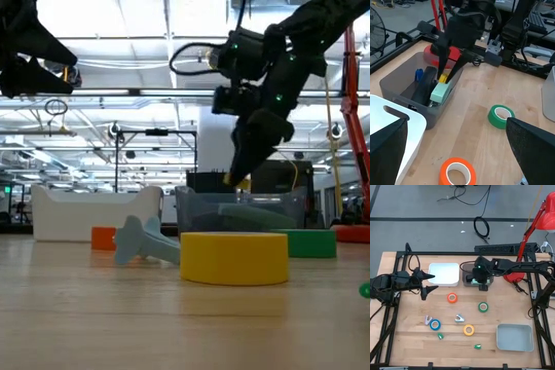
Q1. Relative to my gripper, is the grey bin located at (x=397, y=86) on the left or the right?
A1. Left

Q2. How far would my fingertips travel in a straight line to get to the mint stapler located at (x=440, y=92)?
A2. 10.7 inches

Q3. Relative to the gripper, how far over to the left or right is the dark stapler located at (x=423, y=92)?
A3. 2.1 inches left

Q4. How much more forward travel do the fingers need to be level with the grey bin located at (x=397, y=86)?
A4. 11.7 inches

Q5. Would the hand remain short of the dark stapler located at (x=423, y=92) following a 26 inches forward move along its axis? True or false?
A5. False

